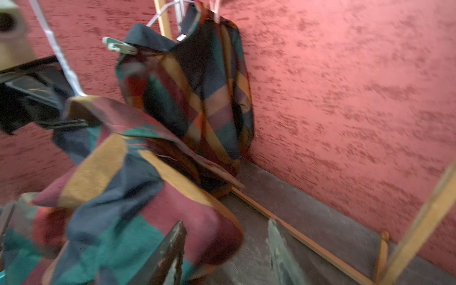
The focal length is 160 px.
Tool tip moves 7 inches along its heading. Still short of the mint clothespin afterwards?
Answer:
yes
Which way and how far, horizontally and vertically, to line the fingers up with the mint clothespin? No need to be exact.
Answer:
left: 7 inches, up: 4 inches
